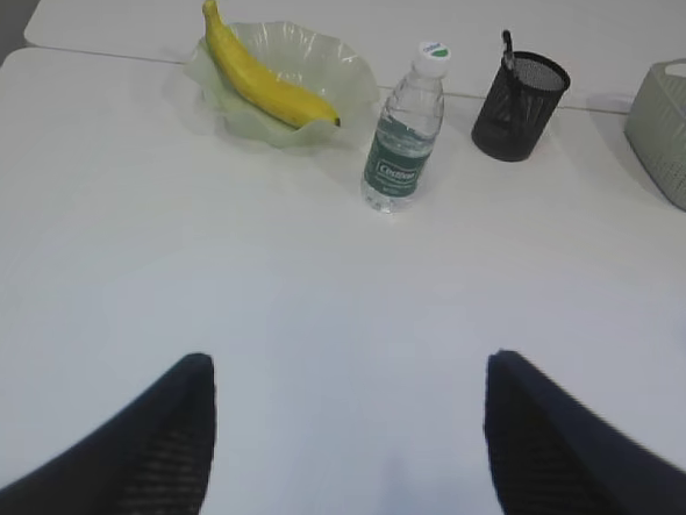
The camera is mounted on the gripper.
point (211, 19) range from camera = 65.6 cm
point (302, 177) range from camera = 61.5 cm
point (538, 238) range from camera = 62.2 cm
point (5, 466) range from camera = 37.6 cm
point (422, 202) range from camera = 62.4 cm
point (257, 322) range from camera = 48.3 cm
